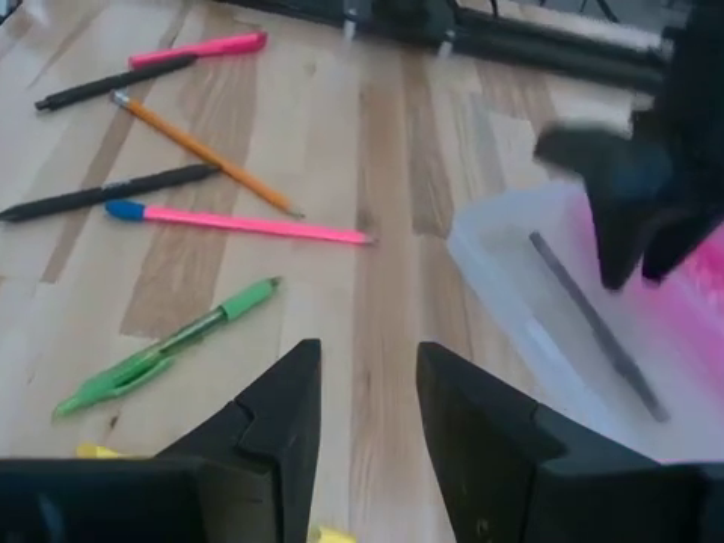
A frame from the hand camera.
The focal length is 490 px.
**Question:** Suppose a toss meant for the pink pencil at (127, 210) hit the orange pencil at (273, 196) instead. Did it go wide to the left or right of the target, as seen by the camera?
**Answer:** right

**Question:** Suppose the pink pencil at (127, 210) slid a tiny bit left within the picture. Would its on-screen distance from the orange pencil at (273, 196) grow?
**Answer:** yes

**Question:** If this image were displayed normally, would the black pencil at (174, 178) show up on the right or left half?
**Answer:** left

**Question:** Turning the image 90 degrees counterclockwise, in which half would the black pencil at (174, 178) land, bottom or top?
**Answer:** bottom

